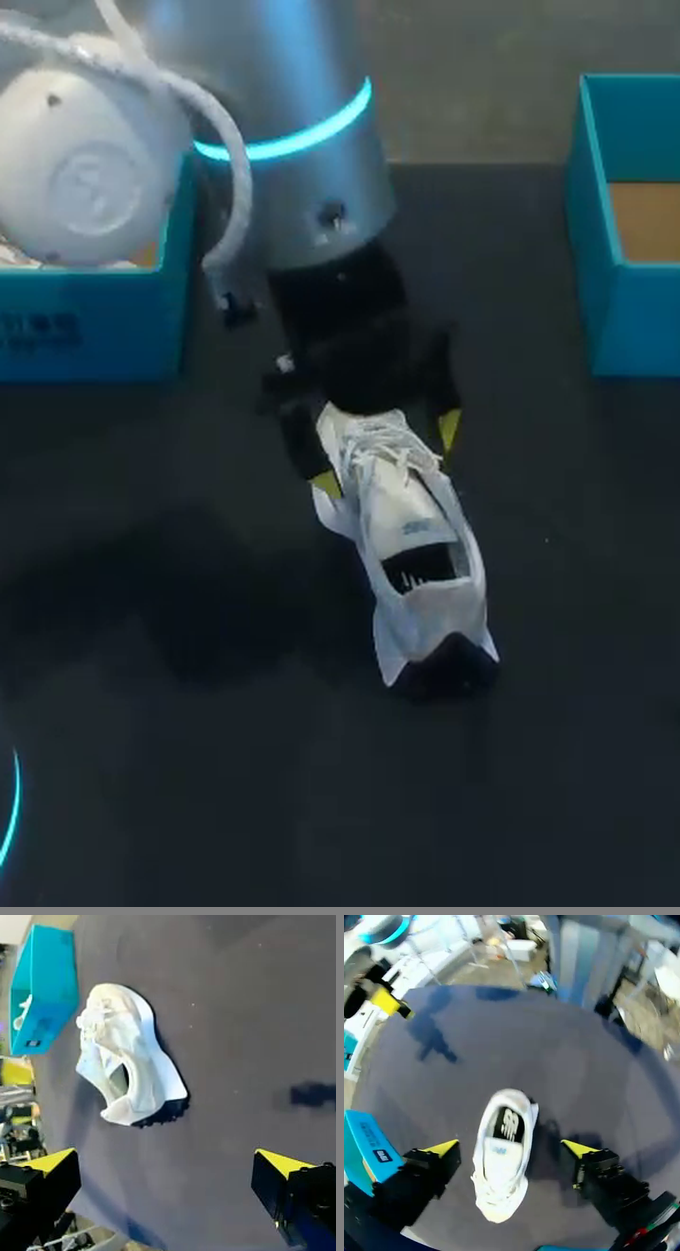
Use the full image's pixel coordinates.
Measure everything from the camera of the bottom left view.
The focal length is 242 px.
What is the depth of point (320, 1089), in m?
0.228
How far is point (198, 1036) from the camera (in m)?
0.346
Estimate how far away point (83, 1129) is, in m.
0.636
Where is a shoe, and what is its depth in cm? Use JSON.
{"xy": [129, 1060], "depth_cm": 33.6}
